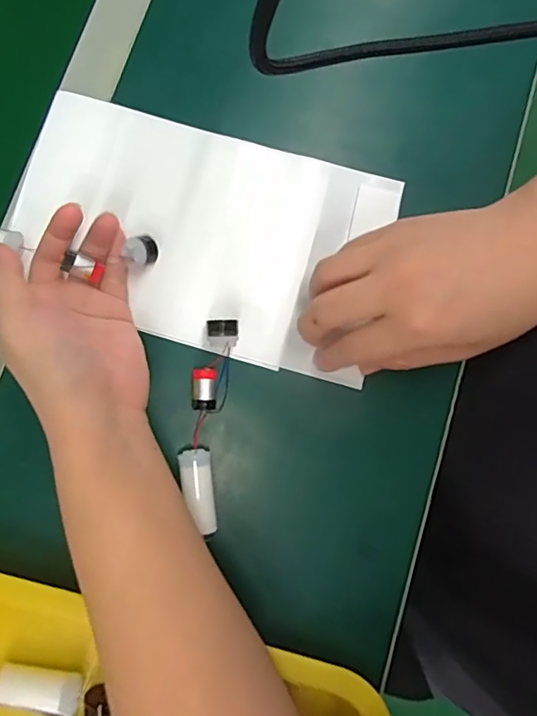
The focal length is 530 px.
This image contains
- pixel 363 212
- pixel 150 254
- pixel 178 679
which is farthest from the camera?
pixel 363 212

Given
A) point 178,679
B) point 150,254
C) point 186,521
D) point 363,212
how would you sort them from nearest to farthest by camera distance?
point 178,679
point 186,521
point 150,254
point 363,212

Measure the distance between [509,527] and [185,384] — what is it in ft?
0.679

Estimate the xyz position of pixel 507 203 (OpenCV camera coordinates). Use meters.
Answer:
(0.133, -0.091, 0.313)

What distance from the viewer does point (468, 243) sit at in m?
0.299

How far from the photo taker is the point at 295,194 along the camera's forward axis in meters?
0.370

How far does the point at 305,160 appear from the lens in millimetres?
369

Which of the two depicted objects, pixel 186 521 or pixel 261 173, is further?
pixel 261 173

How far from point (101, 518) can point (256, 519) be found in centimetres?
12.2

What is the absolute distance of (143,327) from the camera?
35.5 centimetres

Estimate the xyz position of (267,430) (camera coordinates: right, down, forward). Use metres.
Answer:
(-0.003, 0.046, 0.372)

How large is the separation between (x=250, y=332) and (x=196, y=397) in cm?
5.9

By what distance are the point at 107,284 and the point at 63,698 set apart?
246mm

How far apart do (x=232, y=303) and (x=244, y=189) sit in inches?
3.23

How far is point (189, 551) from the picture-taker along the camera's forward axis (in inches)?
11.29

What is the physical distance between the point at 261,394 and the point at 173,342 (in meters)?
0.069

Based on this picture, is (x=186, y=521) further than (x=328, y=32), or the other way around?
(x=328, y=32)

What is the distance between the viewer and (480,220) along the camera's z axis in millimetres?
312

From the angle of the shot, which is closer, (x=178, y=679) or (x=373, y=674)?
(x=178, y=679)

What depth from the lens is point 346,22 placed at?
1.274ft

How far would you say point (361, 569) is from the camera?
364mm

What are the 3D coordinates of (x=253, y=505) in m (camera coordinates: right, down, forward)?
(-0.013, 0.091, 0.363)

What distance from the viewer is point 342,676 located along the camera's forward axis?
0.342 m
